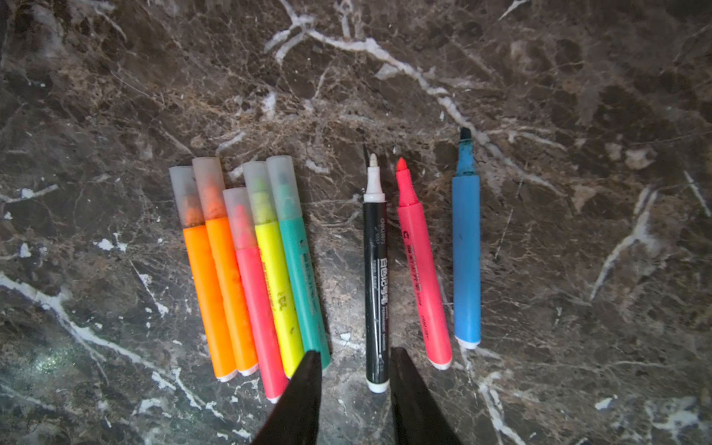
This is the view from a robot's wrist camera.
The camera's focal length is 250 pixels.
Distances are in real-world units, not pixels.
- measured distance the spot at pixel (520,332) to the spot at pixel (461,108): 138 millimeters
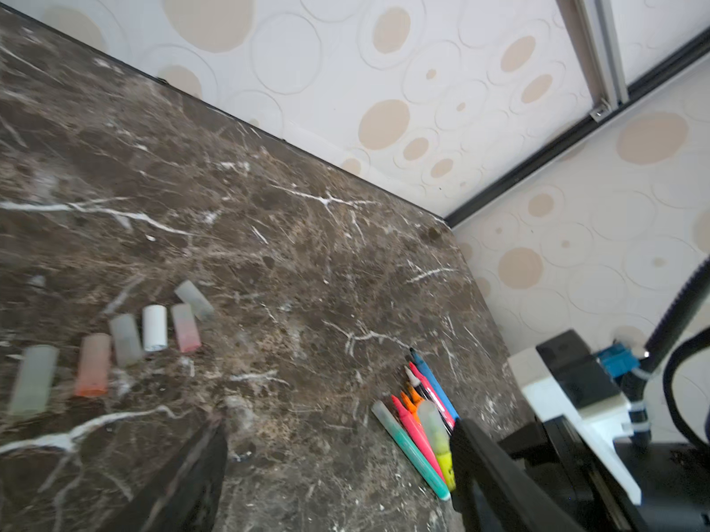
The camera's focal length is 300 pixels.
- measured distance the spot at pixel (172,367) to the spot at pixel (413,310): 380 millimeters
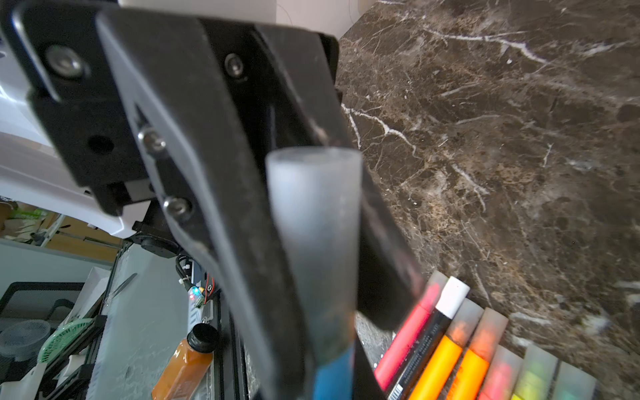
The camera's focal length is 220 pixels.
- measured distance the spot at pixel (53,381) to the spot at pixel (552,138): 1186 millimeters
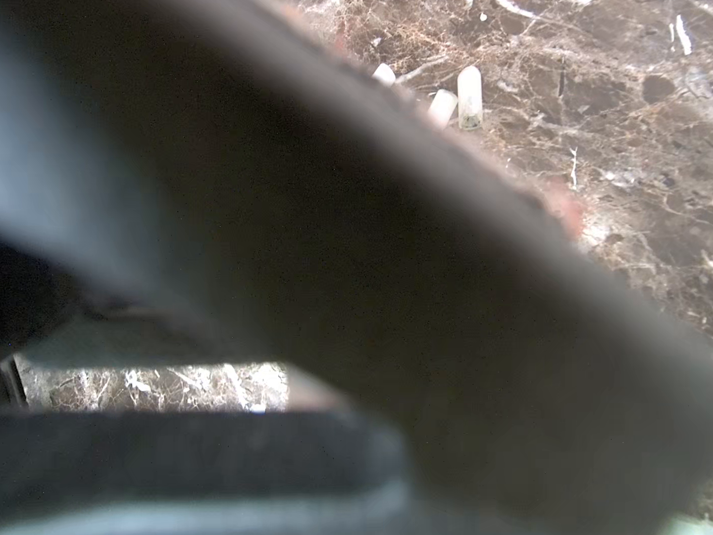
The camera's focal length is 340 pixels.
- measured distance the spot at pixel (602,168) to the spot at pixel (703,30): 95 millimeters
